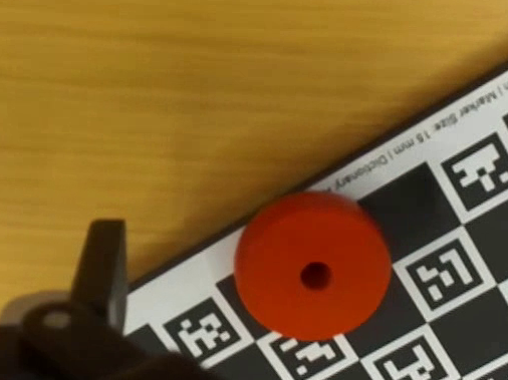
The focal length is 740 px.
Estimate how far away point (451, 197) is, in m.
0.18
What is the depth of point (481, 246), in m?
0.18
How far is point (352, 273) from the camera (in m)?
0.17
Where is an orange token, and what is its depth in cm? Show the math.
Position in the image: (310, 265)
Edge pixels: (236, 289), (385, 242)
Size in pixels = √((385 − 236)² + (289 − 242)²) = 156 px
Actual size ≈ 3.7 cm
Distance = focal length × actual size / size in pixels = 740 × 3.7 / 156 = 17.6 cm
